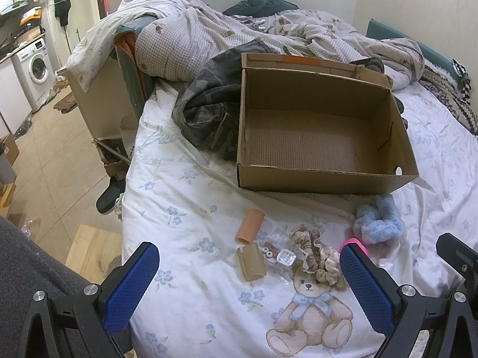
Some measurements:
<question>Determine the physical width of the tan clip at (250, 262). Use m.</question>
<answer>0.030 m.</answer>
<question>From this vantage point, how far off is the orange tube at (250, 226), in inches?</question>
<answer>11.7 in.</answer>
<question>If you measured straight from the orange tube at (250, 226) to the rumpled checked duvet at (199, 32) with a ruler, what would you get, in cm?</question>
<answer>59.3 cm.</answer>
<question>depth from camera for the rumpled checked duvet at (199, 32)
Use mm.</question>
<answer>539 mm.</answer>
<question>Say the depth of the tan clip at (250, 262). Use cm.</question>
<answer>25.6 cm.</answer>
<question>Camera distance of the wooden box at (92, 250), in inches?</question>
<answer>22.0 in.</answer>
